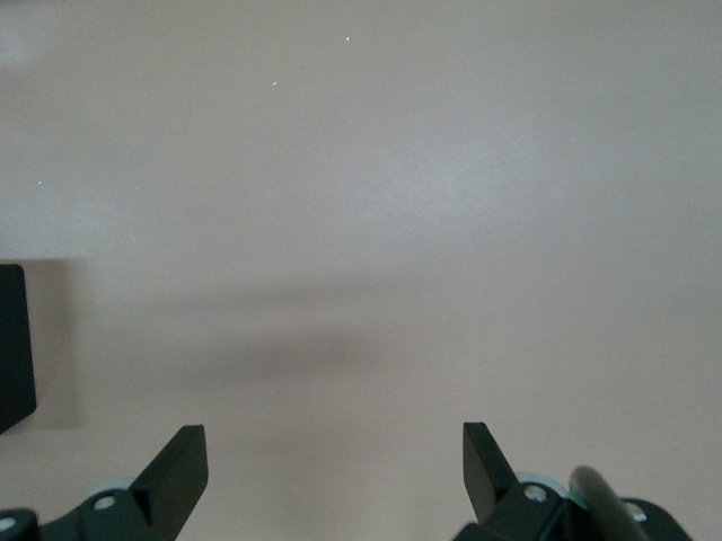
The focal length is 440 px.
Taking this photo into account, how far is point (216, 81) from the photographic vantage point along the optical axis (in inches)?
23.06

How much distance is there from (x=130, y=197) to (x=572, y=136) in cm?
61.0

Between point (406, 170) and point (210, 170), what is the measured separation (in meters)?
0.269

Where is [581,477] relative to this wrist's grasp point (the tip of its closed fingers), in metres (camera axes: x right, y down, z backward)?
(0.125, 0.048, -0.063)

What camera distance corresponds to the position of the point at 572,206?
587 mm

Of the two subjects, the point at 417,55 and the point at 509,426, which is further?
the point at 509,426

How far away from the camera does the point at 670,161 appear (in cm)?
57.5

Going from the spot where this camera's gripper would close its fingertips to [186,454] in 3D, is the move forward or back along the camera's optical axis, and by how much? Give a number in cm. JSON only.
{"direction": "back", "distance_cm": 3.1}

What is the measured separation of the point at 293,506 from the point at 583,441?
1.429 ft

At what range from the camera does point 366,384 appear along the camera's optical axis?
24.61 inches

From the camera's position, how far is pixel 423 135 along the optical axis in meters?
0.583

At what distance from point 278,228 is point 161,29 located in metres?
0.307

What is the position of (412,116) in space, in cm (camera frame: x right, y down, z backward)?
(6.5, -20.8, -58.1)

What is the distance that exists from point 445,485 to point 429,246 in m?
0.352

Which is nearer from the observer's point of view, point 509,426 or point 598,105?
point 598,105

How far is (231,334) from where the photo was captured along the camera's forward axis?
24.58 inches

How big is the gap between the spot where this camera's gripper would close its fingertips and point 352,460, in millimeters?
522

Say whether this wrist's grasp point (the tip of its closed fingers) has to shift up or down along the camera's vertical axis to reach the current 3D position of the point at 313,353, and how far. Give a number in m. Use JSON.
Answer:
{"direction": "down", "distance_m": 0.056}

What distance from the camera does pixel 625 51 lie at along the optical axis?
1.842 feet

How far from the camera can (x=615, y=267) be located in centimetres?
59.3

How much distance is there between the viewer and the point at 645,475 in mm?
623

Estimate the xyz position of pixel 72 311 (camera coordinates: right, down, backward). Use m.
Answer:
(-0.423, 0.057, -0.629)

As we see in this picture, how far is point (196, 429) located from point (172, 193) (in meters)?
0.531

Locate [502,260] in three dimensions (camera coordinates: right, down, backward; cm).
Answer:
(19.0, -1.6, -59.8)
